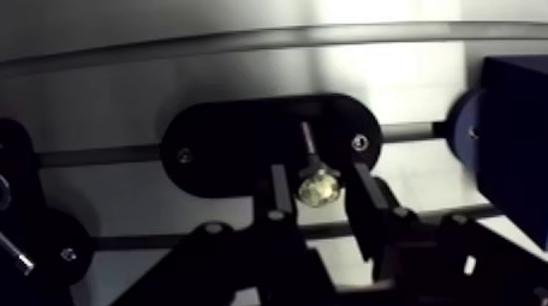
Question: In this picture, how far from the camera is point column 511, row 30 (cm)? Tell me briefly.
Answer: Relative to the camera, point column 511, row 30 sits at a depth of 21.5 cm.

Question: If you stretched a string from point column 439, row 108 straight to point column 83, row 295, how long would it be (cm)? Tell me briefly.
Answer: From point column 439, row 108 to point column 83, row 295 it is 22.2 cm.

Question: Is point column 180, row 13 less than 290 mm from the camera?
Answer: Yes

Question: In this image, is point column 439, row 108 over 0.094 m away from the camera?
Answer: Yes

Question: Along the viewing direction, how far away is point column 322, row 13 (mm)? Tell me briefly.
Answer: The range from the camera to point column 322, row 13 is 203 mm.

